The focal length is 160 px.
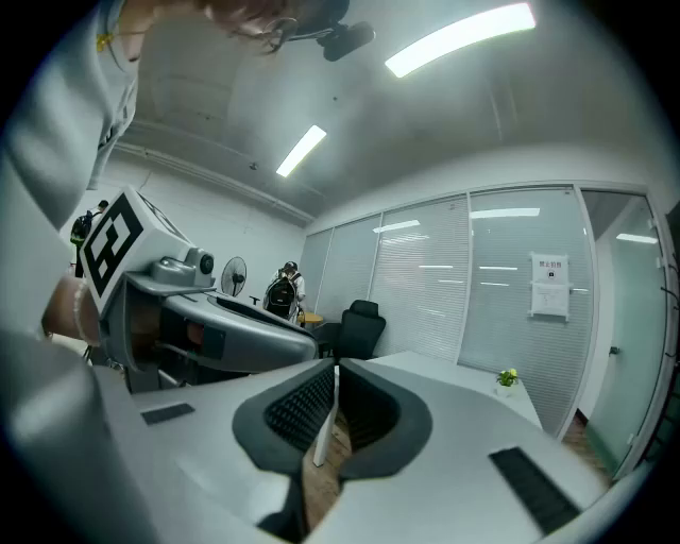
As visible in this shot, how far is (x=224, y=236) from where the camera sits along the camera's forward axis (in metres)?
2.548

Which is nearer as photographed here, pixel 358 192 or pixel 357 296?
pixel 357 296

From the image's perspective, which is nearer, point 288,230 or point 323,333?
point 323,333

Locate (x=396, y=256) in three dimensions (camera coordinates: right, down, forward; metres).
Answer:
(0.619, -0.211, 1.728)

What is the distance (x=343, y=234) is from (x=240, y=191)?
6.454 feet

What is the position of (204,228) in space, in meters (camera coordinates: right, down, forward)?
(-2.462, -0.839, 2.318)

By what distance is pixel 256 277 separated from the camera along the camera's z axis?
2895 mm

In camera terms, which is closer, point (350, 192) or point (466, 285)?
point (466, 285)

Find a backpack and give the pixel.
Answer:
(286, 288)

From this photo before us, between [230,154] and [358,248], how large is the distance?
2953 millimetres

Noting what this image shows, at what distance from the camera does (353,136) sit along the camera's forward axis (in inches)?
75.98

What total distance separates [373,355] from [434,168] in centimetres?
230.3

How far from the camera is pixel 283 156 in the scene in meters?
2.299

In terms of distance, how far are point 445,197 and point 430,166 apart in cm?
56.1

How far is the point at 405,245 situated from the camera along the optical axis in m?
1.680

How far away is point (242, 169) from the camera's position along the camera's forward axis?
257.8cm

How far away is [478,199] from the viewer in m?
1.163

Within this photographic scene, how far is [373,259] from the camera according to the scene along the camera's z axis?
1.960 m
